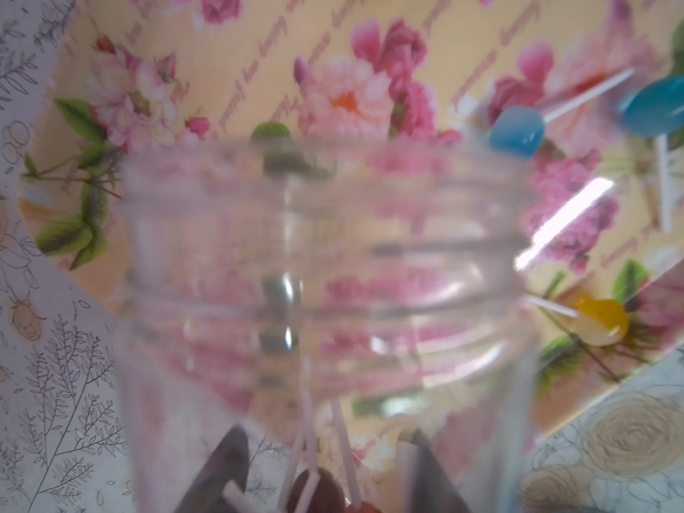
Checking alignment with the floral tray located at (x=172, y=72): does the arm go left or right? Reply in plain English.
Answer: In this image, the floral tray located at (x=172, y=72) sits on the gripper's left.
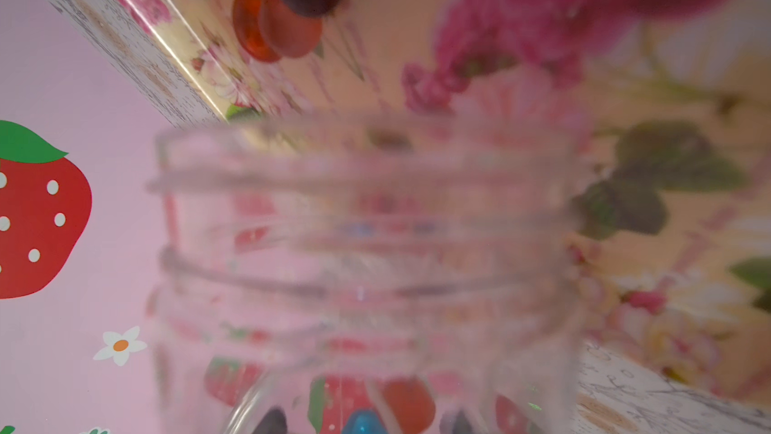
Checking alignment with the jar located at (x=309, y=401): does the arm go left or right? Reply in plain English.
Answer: In this image, the jar located at (x=309, y=401) sits on the gripper's left.
